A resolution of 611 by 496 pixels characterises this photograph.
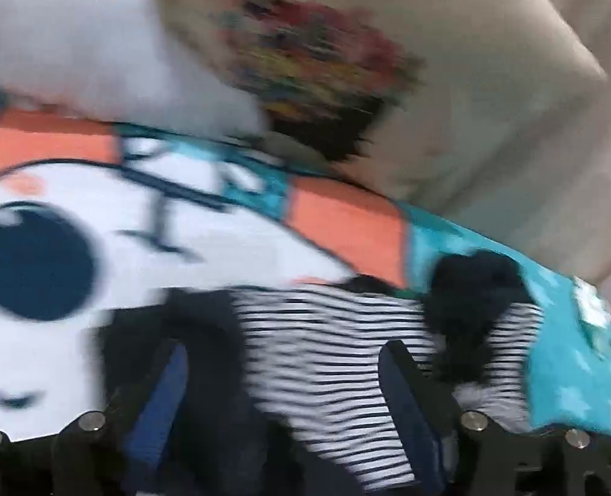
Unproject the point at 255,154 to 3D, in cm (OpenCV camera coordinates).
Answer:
(-4.7, -8.8, 34.1)

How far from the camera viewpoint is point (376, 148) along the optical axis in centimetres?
32.3

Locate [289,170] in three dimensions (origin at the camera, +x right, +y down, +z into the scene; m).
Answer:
(-0.015, -0.072, 0.345)

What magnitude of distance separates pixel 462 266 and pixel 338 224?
0.112 meters

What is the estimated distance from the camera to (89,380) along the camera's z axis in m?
0.154

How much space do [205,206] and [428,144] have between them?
0.672ft

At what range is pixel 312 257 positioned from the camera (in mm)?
286

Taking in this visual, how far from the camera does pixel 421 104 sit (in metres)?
0.278

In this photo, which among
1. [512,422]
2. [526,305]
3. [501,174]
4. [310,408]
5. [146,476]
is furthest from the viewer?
[501,174]

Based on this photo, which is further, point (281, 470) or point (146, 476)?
point (281, 470)

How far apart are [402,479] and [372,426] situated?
3.6cm

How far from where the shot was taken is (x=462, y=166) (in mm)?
404

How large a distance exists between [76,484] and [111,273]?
171mm

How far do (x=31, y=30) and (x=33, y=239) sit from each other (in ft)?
0.522

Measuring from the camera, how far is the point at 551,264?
55.5cm

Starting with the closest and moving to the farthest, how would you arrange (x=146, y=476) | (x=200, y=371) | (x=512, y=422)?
(x=146, y=476) → (x=200, y=371) → (x=512, y=422)

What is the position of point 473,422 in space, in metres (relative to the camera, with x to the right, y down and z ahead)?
(0.040, 0.040, 0.074)

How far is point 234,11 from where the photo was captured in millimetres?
235

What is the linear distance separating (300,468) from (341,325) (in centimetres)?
9.7

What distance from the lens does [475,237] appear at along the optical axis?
0.442 meters

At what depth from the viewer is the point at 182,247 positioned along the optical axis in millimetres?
240

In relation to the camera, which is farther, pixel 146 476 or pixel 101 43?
pixel 101 43

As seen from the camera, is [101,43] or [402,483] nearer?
[402,483]
